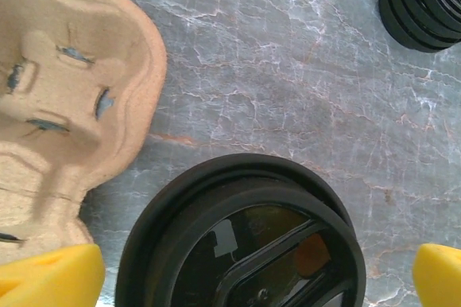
Turn the picture a full 360 degrees. Is the pulp carrier seen at 64,105 now to the left or right of the takeout coffee seen at 247,258? left
Of the two ends of the x-interval covering the takeout coffee seen at 247,258 and the pulp carrier seen at 64,105, which, right or left, is set by the pulp carrier seen at 64,105? left
Would the lens need a shorter focus distance for the takeout coffee seen at 247,258 than for the pulp carrier seen at 64,105? yes
In a camera coordinate system whose z axis points into the scene, would the pulp carrier seen at 64,105 sit at a higher z than the takeout coffee seen at 247,258? yes
